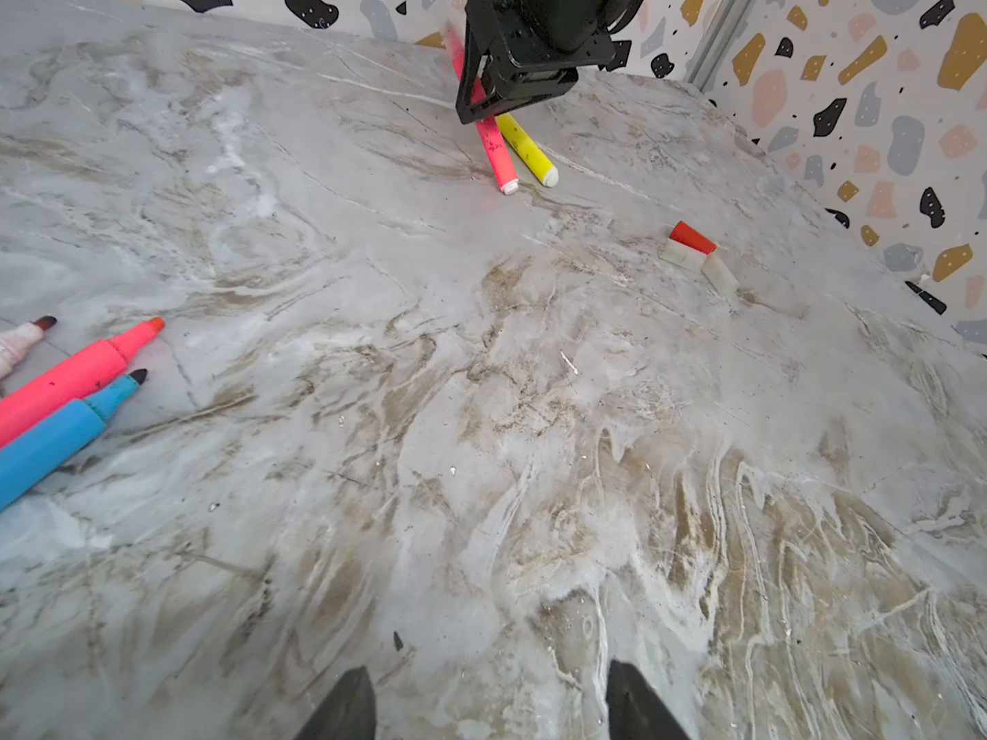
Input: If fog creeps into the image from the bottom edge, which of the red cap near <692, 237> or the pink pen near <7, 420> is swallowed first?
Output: the pink pen
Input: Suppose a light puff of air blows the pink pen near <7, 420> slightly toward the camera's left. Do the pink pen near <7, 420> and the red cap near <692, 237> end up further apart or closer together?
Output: further apart
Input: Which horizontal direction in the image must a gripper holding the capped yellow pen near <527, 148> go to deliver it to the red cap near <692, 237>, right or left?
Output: right
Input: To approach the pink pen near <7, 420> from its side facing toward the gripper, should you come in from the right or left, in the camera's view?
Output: right
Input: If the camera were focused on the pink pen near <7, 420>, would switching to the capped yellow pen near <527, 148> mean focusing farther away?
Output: yes
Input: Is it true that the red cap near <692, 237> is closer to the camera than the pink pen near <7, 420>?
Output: no
